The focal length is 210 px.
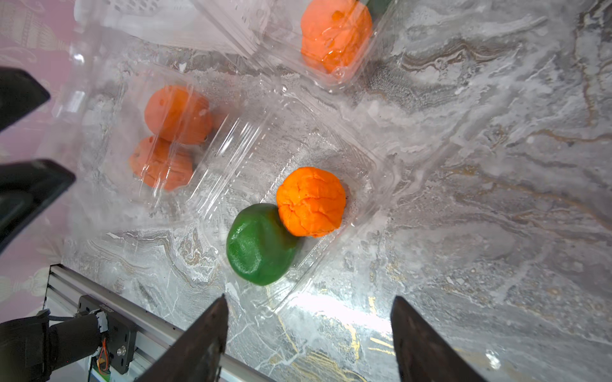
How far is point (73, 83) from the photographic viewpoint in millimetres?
571

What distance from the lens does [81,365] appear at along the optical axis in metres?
0.413

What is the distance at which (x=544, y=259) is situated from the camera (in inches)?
6.04

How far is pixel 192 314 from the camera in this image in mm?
303

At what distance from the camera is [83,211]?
1.621ft

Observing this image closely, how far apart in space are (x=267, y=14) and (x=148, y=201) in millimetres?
335

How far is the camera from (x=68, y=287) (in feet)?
1.592

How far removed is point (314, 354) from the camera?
22.0 centimetres

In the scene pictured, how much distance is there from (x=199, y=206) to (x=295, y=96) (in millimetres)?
205

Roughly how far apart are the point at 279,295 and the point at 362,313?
0.308ft

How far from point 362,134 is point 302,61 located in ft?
0.400

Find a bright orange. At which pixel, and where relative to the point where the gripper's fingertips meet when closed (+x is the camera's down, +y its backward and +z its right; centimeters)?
[311, 201], offset (-3.9, -9.0, 0.5)

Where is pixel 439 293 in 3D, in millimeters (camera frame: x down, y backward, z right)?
(82, -179, 111)

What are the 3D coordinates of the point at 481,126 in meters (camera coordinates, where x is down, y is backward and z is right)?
(-0.047, -0.178, 0.146)

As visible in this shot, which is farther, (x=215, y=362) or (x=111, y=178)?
(x=111, y=178)

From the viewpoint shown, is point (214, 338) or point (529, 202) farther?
point (529, 202)

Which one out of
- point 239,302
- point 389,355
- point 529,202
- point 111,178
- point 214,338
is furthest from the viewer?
point 111,178

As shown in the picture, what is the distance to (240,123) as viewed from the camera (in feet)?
0.992
